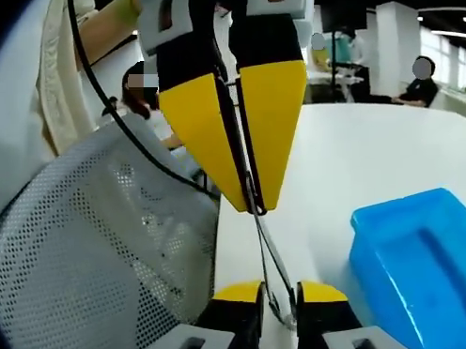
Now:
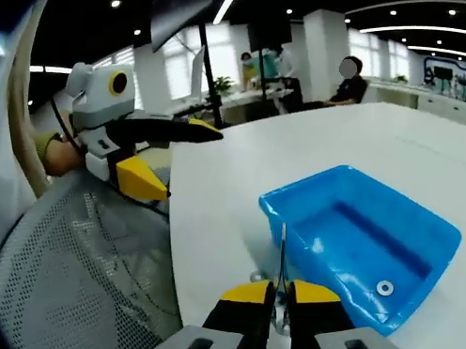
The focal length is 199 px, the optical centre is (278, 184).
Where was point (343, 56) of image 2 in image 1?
[416, 55]
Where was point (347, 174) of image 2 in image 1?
[444, 201]
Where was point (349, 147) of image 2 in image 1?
[430, 159]
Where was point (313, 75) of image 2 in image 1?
[382, 68]
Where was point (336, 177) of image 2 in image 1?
[433, 201]
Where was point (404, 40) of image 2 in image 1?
out of view
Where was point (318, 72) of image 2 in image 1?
[387, 66]
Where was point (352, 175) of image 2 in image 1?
[451, 204]
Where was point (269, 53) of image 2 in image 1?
[342, 37]
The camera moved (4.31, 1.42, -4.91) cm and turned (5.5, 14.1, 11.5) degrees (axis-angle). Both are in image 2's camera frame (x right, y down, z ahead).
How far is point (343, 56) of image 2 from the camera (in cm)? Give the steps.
Match in image 1: (416, 55)
Lens distortion: too large to triangulate
Depth ≈ 320.1 cm
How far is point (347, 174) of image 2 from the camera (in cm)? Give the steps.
Match in image 1: (444, 201)
Lens distortion: too large to triangulate
Depth ≈ 22.8 cm
